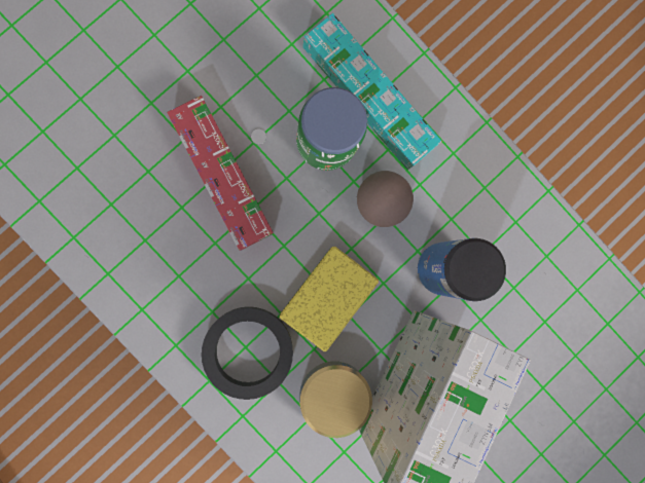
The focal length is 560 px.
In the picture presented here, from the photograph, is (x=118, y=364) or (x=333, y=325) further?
(x=118, y=364)

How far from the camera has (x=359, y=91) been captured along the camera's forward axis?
0.663m

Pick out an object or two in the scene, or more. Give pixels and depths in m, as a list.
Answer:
- can [335, 400]: 0.647 m
- sponge [328, 298]: 0.659 m
- jar [330, 128]: 0.589 m
- ball [385, 198]: 0.629 m

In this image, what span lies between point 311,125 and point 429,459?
0.343 metres

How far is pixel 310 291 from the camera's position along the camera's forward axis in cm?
65.7

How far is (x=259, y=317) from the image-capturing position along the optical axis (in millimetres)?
655

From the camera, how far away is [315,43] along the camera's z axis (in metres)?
0.661

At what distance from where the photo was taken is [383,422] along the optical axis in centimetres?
59.6

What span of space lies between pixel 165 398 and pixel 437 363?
42.65 inches

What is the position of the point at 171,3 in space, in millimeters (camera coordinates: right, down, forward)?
(-184, -289, 686)

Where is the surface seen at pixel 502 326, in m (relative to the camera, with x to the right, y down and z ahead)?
(0.226, 0.107, 0.702)

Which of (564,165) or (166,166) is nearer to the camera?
(166,166)

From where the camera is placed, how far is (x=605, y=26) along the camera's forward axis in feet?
5.133

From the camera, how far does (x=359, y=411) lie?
2.128ft

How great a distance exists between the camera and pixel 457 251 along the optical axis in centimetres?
57.6

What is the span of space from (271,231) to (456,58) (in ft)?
3.576

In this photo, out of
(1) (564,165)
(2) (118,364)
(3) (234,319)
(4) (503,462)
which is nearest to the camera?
(3) (234,319)

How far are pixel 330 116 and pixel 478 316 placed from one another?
12.30 inches
